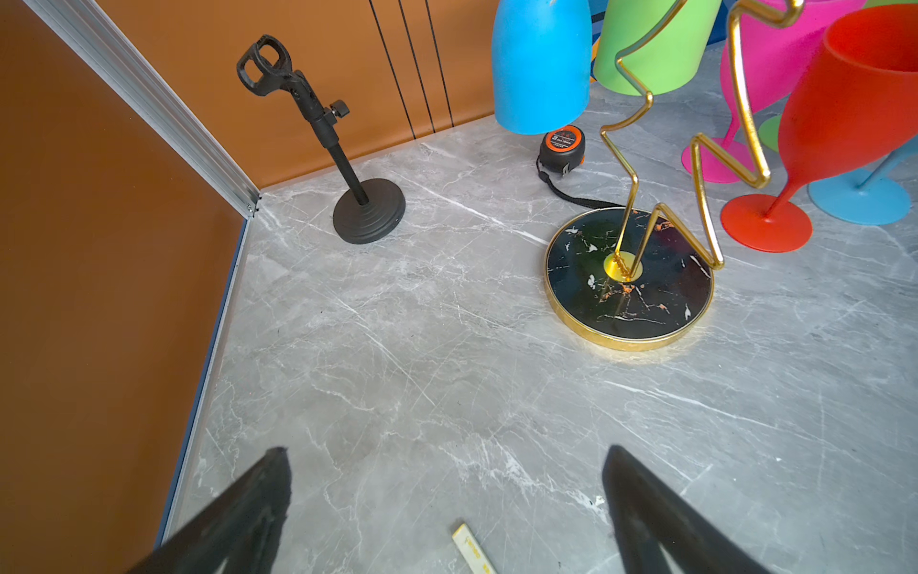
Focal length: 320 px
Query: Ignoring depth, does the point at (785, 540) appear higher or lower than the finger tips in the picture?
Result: lower
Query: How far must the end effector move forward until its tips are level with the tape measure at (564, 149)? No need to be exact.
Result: around 38 centimeters
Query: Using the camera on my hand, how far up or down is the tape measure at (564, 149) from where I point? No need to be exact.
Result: 4 centimeters up
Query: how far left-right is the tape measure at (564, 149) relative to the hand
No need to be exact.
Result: 15 centimeters right
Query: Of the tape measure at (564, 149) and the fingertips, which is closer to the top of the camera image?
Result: the tape measure at (564, 149)
